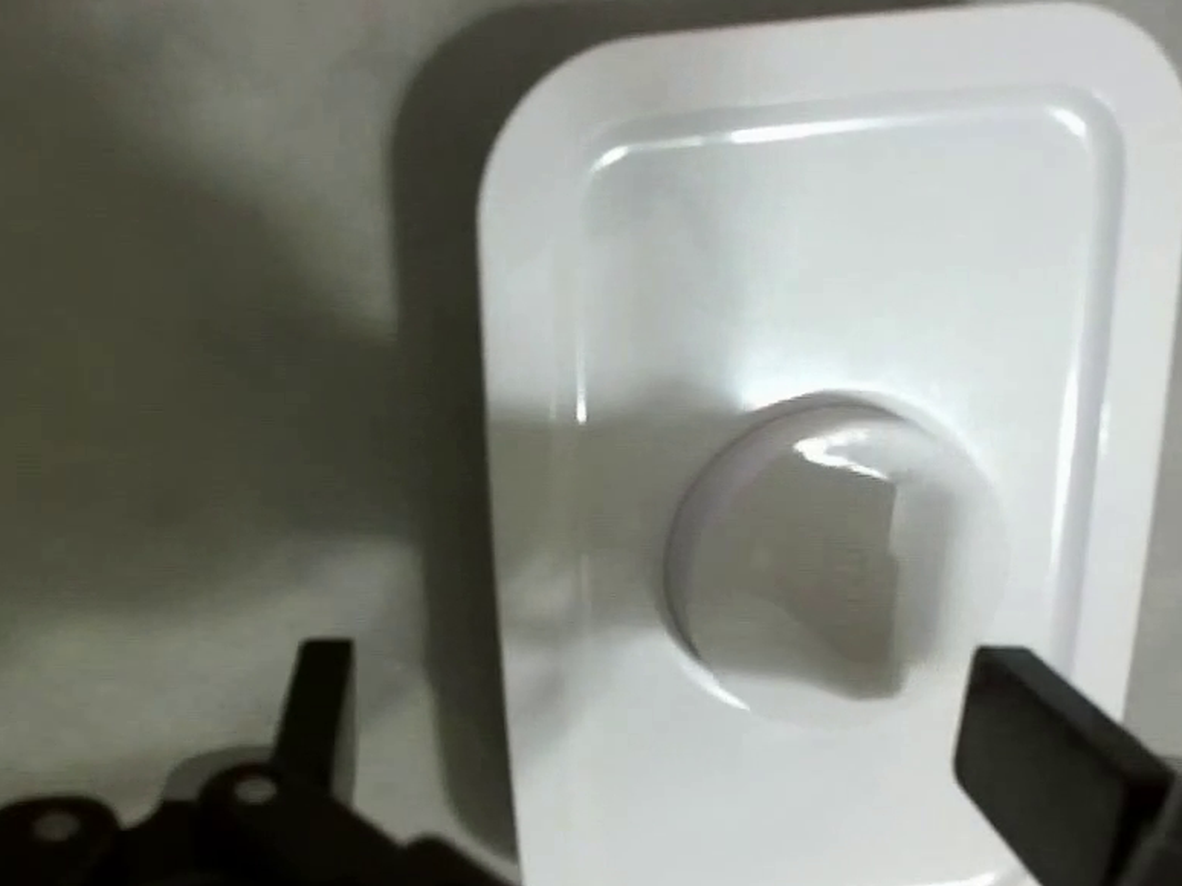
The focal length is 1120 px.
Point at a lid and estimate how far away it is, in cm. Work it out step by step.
Position in the image: (840, 258)
Edge pixels: (488, 459), (1158, 475)
Span in the image = √((1158 - 488)² + (475 - 459)²) = 670 px
Actual span ≈ 12.3 cm
Distance from the camera = focal length × actual span / span in the image = 1120 × 12.3 / 670 = 20.6 cm
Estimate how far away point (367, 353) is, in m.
0.198
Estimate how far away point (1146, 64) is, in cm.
17.4
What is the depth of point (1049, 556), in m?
0.211
